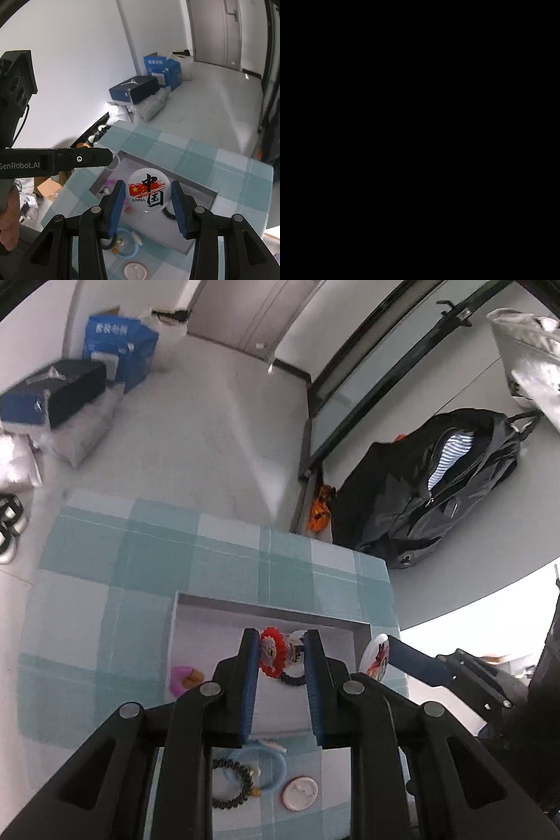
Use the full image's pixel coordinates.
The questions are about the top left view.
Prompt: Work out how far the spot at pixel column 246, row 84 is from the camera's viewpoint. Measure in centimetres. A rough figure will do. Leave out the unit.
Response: 118

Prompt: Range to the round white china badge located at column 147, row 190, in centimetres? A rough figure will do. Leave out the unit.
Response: 11

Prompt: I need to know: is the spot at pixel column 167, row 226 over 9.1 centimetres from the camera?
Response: yes

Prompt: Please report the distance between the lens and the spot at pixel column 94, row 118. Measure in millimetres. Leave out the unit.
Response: 1059

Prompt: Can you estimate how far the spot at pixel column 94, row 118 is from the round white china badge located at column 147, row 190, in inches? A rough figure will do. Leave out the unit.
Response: 41

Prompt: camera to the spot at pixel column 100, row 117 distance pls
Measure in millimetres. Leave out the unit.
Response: 1094

